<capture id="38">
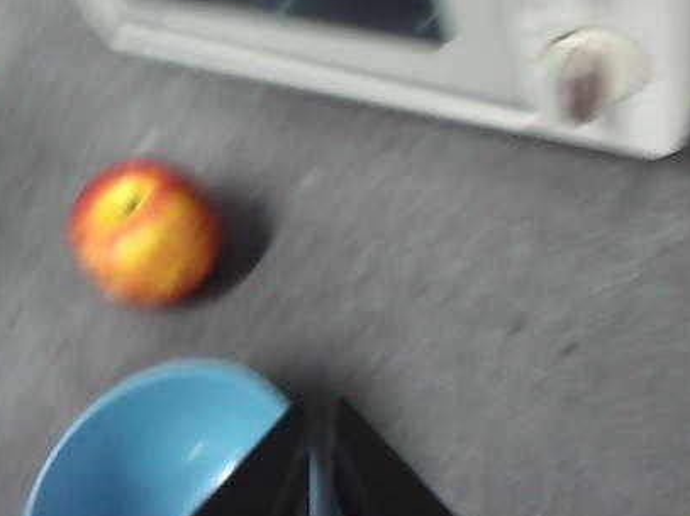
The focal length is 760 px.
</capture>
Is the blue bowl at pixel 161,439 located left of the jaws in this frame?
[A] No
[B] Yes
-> [B]
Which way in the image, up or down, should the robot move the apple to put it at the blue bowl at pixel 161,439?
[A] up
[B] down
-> [B]
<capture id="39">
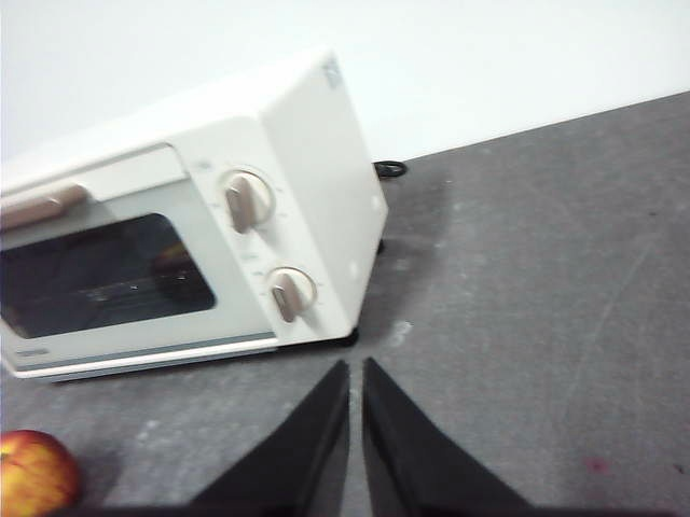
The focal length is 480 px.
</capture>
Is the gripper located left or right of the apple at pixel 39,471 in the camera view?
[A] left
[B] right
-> [B]
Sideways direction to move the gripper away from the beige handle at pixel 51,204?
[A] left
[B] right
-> [B]
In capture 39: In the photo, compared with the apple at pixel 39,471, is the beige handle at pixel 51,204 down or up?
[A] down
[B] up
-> [B]
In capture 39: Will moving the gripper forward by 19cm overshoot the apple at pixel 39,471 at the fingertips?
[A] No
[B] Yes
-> [B]
